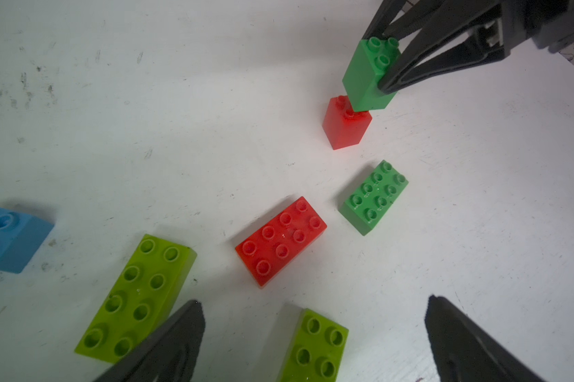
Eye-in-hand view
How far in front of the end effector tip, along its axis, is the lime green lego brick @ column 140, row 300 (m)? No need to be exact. 0.03 meters.
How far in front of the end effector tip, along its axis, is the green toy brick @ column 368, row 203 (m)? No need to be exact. 0.11 meters.
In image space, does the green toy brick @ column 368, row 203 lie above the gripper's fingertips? Yes.
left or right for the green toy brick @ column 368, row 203 Right.
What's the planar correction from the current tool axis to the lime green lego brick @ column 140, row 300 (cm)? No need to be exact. Left: 10 centimeters, then down: 3 centimeters.
